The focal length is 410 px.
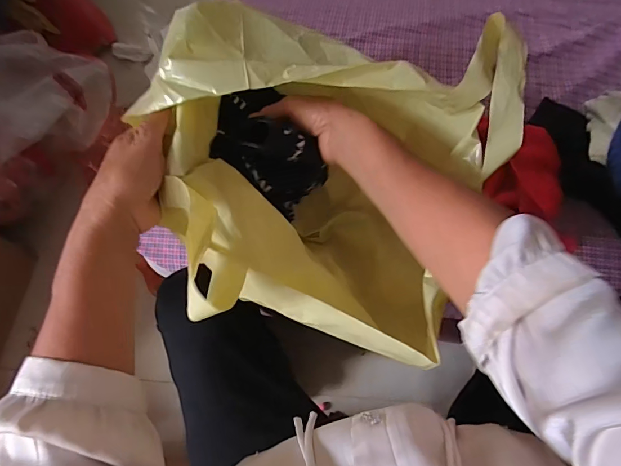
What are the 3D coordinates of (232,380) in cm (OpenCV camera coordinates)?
(-8.7, 16.4, 45.2)

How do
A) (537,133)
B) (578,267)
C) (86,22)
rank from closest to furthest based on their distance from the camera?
(578,267)
(537,133)
(86,22)

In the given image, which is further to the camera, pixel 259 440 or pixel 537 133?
pixel 537 133

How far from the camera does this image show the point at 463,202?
11.91 inches

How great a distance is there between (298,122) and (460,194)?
7.23 inches

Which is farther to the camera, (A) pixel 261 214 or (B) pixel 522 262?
(A) pixel 261 214

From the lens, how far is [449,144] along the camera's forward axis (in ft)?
1.385

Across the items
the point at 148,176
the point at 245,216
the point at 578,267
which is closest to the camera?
the point at 578,267

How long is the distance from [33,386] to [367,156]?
312 mm

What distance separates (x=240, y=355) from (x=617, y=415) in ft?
1.155

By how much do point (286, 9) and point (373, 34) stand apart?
0.549ft

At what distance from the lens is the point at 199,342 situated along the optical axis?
0.458 m

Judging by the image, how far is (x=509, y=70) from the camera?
1.172 ft

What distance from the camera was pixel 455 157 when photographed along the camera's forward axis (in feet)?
1.314

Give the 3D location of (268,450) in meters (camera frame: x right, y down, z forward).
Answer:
(-0.032, 0.167, 0.311)

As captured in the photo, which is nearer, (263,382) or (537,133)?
(263,382)

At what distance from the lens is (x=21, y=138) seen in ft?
2.694

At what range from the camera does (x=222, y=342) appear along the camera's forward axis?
45.5 cm

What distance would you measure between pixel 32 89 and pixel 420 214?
894mm

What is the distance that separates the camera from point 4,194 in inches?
33.59

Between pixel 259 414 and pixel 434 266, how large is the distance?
0.262m

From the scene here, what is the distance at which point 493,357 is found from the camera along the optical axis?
0.273 m

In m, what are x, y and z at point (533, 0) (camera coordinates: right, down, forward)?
(0.410, -0.426, 0.760)
